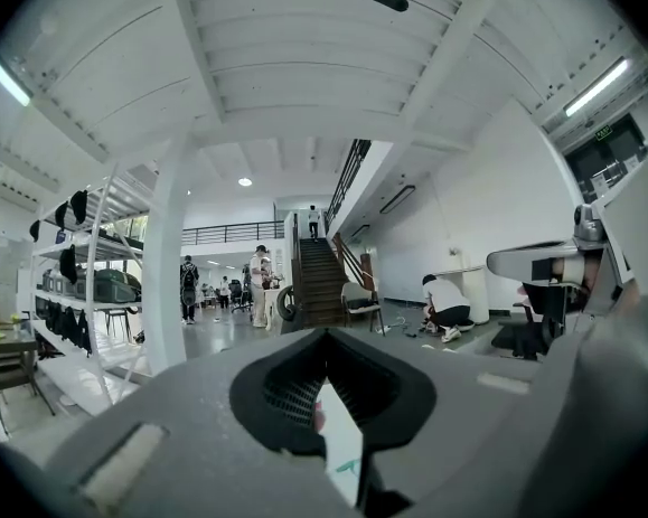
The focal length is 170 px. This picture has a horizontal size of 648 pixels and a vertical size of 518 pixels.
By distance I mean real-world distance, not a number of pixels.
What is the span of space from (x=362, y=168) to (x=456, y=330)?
9.348ft

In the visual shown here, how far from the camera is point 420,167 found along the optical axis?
8.300 feet

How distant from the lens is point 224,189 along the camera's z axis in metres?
4.748

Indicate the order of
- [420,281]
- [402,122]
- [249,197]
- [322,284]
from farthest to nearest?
[249,197], [322,284], [420,281], [402,122]

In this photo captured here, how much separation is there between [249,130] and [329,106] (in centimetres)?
88.9

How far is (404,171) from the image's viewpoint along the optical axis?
8.770 feet

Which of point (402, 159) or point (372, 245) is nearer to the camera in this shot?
point (402, 159)

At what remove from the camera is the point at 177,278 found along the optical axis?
117.2 centimetres

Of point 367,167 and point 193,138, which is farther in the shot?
point 367,167

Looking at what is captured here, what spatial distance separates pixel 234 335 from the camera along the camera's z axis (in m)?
2.809

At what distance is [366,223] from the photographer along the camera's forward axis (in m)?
4.821

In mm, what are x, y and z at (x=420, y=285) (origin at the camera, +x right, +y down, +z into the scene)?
(2066, 604, 3362)

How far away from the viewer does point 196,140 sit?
4.145 feet

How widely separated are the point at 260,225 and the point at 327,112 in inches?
156.74

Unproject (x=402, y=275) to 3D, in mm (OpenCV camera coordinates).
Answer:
(1942, 437, 3991)

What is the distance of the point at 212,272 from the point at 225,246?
92.0 centimetres

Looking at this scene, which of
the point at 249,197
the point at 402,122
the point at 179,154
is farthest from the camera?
the point at 249,197

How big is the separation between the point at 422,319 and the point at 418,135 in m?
2.700

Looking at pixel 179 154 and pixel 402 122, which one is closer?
pixel 179 154

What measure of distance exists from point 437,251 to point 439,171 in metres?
1.454

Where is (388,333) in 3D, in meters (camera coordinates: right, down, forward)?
(0.913, 1.071, 2.229)

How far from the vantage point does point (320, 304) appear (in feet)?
11.904

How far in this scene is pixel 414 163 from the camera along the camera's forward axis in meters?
2.442
